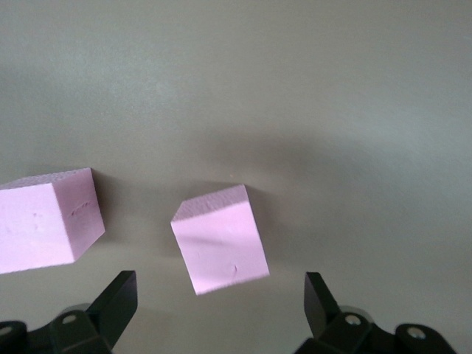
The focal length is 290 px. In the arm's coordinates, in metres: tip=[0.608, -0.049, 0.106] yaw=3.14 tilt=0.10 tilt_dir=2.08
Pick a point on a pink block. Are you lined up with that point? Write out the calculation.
Pink block: at (51, 221)
Going straight down, the gripper lands at: (221, 250)
Gap right in the image ~ -0.122 m
Gap up in the image ~ 0.027 m
Image right, in the arm's axes = (cos(yaw), sin(yaw)) = (cos(3.14), sin(3.14)) = (-1.000, 0.002)
Image up, in the arm's axes = (-sin(yaw), cos(yaw)) = (-0.002, -1.000)
Move = gap right * image right + gap up * image up = -0.122 * (-1.000, 0.002) + 0.027 * (-0.002, -1.000) = (0.122, -0.027) m
Target = tip + move = (0.608, -0.049) + (0.122, -0.027) = (0.730, -0.076) m
Length of the move = sqrt(0.122**2 + (-0.027)**2) = 0.125 m
Lined up (within 0.02 m)? 0.125 >= 0.02, so no
